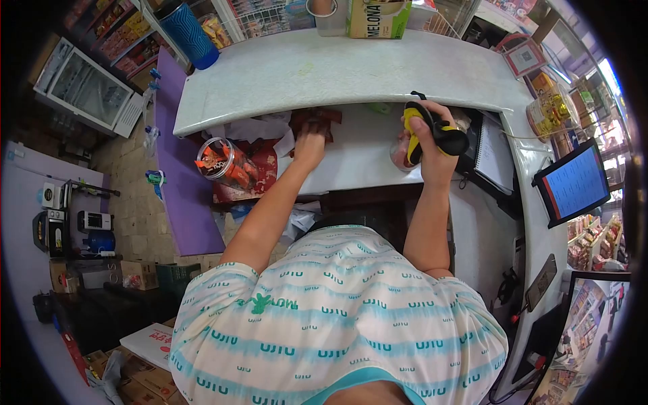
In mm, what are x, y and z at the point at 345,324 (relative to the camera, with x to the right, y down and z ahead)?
(24, 121, 190)

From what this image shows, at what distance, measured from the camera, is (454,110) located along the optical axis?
16.21 inches

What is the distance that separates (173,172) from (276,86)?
0.341 metres

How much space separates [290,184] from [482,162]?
1.599 ft

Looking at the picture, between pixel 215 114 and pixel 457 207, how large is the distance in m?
0.679

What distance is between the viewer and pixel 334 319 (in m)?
0.189

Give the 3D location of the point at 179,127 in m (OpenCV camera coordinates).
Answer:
(-0.343, -0.190, 0.386)

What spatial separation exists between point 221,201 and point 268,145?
22.0 centimetres

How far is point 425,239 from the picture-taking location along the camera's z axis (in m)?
0.319

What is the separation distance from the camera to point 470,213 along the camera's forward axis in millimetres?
517

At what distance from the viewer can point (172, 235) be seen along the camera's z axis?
1.173 ft

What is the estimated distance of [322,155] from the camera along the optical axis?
1.624ft

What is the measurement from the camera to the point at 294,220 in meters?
0.692

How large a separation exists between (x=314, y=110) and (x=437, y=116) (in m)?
0.417

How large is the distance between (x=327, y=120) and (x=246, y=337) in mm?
562

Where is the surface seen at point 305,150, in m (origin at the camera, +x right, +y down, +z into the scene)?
(-0.039, -0.131, 0.475)

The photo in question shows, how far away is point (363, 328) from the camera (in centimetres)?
16.9

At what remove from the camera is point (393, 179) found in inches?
21.36
